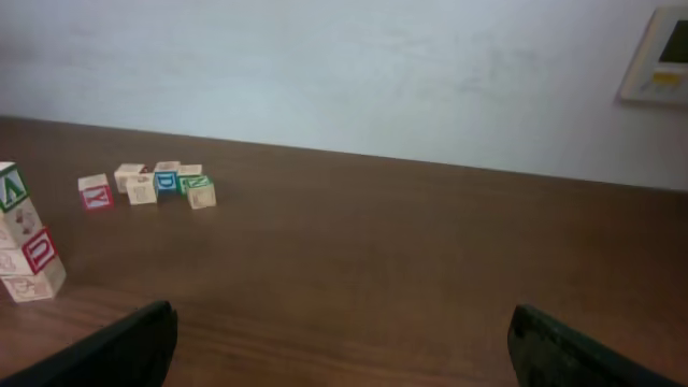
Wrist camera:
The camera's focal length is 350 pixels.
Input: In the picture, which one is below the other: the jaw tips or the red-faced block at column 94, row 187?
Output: the jaw tips
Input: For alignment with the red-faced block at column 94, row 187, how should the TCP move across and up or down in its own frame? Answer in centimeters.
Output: left 30.3 cm, down 9.8 cm
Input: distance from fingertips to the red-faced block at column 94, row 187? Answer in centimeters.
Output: roughly 44.5 cm
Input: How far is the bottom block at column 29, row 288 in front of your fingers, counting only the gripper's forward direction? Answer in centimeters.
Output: roughly 16.3 cm
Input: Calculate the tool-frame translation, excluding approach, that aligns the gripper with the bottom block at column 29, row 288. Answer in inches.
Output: left 10.6 in, down 5.1 in
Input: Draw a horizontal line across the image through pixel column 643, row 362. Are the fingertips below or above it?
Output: above
